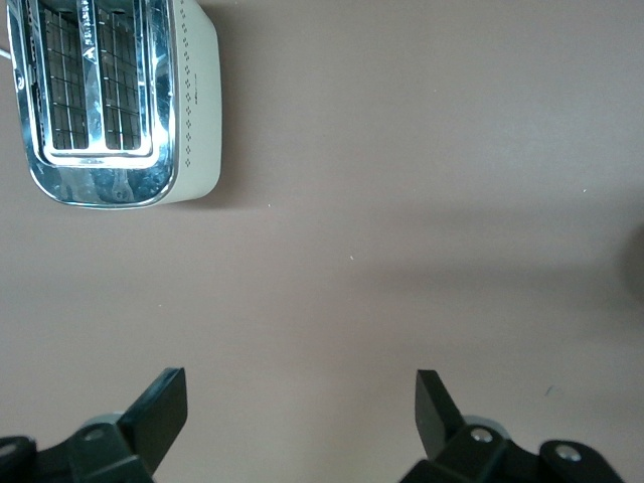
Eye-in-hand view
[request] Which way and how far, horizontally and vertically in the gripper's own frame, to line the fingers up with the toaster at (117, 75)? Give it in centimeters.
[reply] 20.1cm left, then 21.3cm up
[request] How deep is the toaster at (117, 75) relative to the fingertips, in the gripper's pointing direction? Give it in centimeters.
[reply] About 24.6cm
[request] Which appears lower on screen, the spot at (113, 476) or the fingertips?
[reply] The spot at (113, 476)
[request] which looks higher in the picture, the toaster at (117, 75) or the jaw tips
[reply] The toaster at (117, 75)
